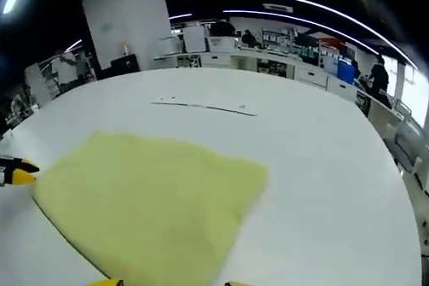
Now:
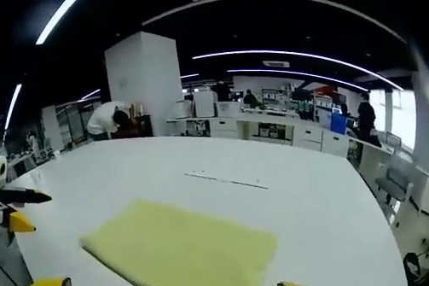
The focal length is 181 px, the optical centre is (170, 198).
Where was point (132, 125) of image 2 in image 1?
[117, 67]
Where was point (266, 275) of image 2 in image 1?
[234, 251]
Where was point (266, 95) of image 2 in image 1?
[266, 37]
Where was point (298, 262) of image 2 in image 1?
[293, 232]
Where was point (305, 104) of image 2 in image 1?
[309, 50]
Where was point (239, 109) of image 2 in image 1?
[234, 46]
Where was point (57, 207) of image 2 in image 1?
hidden
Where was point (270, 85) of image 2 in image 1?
[271, 28]
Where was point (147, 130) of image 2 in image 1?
[132, 69]
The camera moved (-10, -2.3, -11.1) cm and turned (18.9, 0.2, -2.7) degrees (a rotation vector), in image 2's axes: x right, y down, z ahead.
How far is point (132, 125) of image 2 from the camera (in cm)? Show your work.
Match in image 1: (117, 67)
Lens distortion: too large to triangulate
Estimated depth ≈ 262.9 cm
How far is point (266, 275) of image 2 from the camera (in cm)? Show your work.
Match in image 1: (234, 251)
Lens distortion: too large to triangulate
Estimated depth ≈ 24.7 cm
